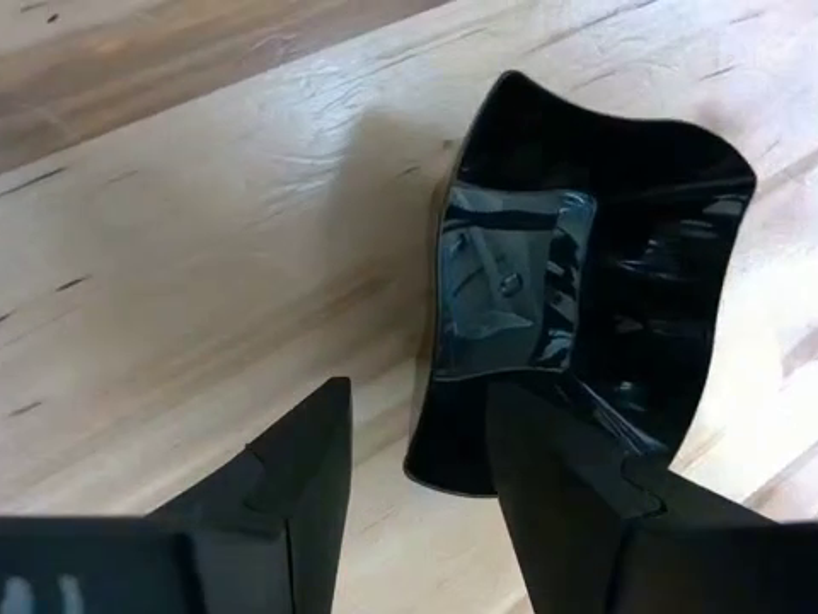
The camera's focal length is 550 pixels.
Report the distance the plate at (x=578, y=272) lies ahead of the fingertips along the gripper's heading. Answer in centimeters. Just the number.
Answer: 5
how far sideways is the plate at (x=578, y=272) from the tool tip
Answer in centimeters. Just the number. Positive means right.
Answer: +4
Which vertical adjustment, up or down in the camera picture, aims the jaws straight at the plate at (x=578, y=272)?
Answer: up
